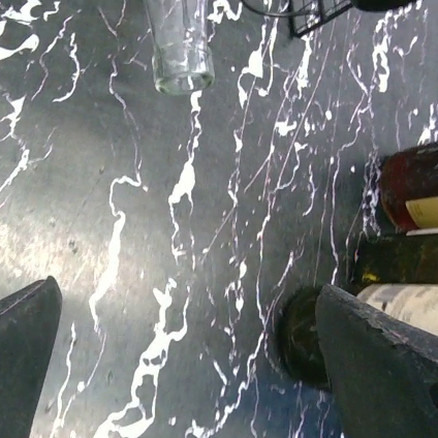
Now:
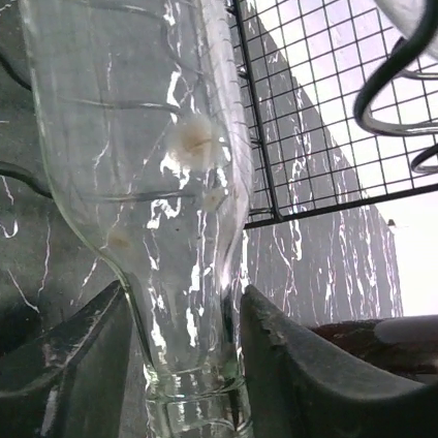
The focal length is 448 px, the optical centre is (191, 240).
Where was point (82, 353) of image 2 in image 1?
on the gripper
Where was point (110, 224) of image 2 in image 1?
out of view
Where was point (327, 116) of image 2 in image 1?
out of view
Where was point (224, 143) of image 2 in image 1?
out of view
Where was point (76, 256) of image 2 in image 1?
[144, 13]
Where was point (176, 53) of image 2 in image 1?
out of view
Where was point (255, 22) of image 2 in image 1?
out of view
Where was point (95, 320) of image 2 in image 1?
on the gripper
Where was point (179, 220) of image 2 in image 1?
out of view
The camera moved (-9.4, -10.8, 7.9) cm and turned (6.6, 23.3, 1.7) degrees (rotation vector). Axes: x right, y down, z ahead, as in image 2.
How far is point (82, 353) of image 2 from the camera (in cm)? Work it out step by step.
Same point in image 1: it moves with the camera, so can't triangulate
Estimated depth ≈ 8.8 cm
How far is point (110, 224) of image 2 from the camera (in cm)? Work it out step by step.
Same point in image 1: out of view, so can't triangulate
Estimated depth ≈ 11.5 cm
